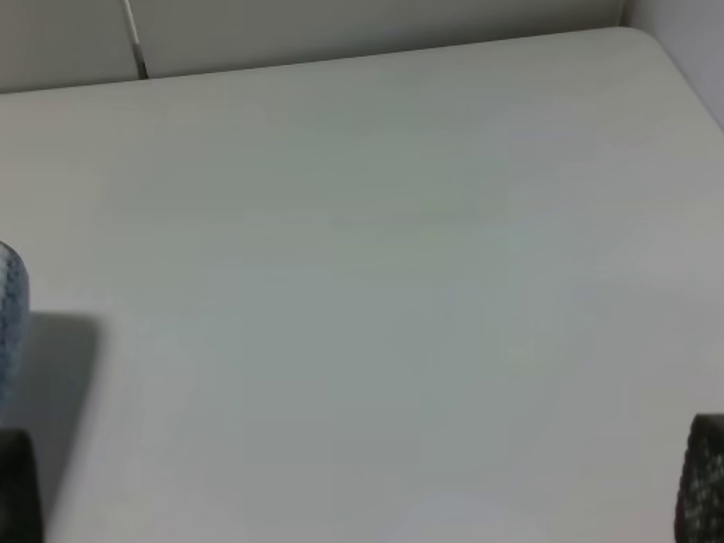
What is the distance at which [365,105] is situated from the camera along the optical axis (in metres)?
0.627

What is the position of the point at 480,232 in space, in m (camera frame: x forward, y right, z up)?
(0.535, 0.075, 0.025)

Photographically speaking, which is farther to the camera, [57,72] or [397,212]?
[57,72]

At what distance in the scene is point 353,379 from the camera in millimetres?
460

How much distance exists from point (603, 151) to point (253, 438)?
31.8cm

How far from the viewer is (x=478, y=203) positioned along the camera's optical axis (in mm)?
554

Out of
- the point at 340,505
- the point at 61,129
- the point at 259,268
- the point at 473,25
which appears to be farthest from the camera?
the point at 473,25

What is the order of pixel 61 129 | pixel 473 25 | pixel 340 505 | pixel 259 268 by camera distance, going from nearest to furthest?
1. pixel 340 505
2. pixel 259 268
3. pixel 61 129
4. pixel 473 25

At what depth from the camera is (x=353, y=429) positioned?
43.9 cm

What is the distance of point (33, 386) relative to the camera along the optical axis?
1.500ft

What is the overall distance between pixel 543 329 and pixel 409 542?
150mm

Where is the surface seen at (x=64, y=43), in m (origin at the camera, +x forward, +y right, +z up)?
(0.690, -0.245, 0.188)

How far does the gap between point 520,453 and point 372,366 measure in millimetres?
91

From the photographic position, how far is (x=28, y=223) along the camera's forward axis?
547 mm

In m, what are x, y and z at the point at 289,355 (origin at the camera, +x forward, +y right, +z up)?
(0.471, -0.041, -0.047)

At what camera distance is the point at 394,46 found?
72.9 centimetres

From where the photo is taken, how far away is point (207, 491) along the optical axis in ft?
1.362

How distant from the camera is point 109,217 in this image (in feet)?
1.803

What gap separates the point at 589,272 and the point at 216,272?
0.741 ft

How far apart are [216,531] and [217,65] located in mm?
441

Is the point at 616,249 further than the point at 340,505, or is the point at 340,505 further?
the point at 616,249

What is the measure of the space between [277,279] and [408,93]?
20.8 cm

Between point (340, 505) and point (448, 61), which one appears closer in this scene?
point (340, 505)
